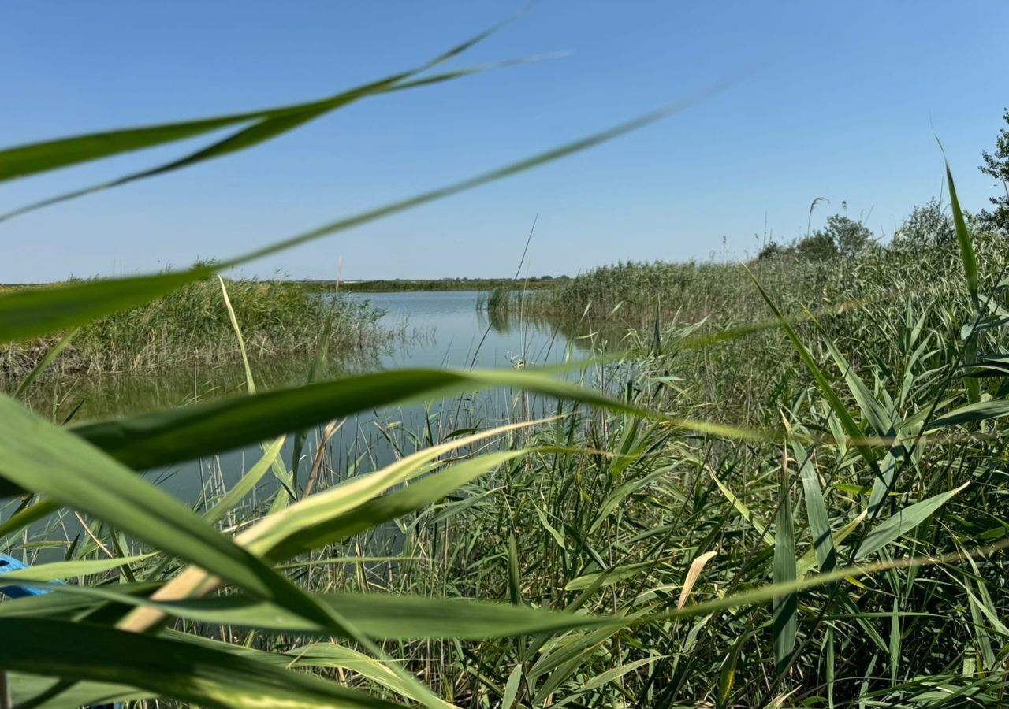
Estimate depth: the sunlit grass blade @ <301, 413>. Answer: 418 millimetres
